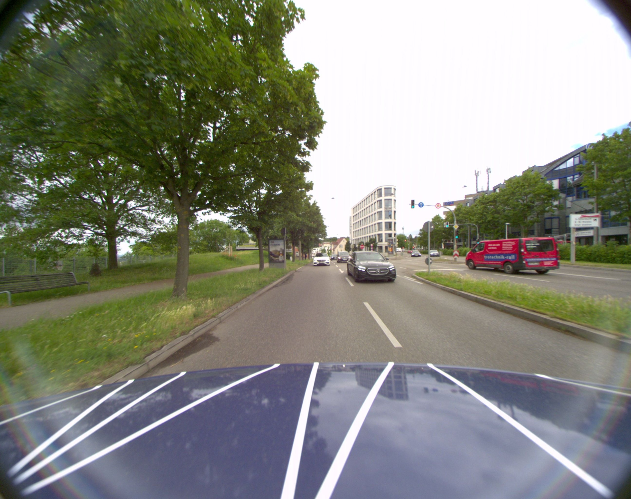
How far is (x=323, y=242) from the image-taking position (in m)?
53.1

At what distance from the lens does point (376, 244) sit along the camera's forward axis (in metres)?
65.7

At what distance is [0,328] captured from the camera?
16.1 feet

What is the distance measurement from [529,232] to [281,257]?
50.0 meters

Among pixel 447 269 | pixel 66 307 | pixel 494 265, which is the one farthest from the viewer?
pixel 447 269

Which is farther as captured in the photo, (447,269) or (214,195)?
(447,269)

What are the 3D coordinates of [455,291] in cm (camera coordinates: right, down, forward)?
(524, 148, 837)

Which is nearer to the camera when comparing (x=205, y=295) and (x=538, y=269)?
(x=205, y=295)

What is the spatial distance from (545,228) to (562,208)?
3.92 m

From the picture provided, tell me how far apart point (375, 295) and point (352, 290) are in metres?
1.40

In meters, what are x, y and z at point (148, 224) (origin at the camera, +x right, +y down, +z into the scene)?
(-12.92, -2.14, 17.06)

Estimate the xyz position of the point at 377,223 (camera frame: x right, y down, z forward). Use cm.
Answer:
(1876, -869, 6869)

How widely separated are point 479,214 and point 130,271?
56.1m

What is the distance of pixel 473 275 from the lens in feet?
46.3

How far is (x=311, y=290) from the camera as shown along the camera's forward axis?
933cm

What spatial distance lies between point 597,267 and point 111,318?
26.9 metres

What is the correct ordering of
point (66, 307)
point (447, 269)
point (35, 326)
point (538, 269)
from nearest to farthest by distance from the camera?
point (35, 326), point (66, 307), point (538, 269), point (447, 269)

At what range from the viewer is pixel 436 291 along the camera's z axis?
8.68 metres

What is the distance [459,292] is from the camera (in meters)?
7.80

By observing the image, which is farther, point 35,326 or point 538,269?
point 538,269

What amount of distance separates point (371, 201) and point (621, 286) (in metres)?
67.7

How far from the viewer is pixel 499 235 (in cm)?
4269

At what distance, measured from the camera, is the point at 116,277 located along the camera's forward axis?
1211 centimetres
